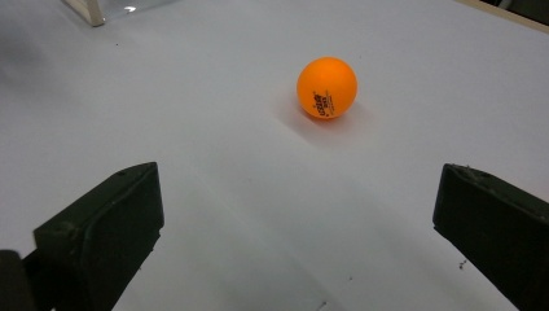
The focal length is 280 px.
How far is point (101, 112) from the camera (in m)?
0.191
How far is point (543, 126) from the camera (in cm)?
21.5
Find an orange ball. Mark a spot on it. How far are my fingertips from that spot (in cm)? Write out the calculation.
Where the fingertips would meet: pixel (296, 171), depth ≈ 11.2 cm
Orange ball: pixel (326, 80), depth ≈ 17.3 cm
Forward = object depth − fingertip depth = 17.3 − 11.2 = 6.1 cm
Right of the fingertips ≈ 2.4 cm
Down from the fingertips ≈ -5.2 cm
Distance = √(forward² + right² + down²) = √(6.1² + 2.4² + (-5.2)²) = 8.4 cm
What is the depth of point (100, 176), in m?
0.161
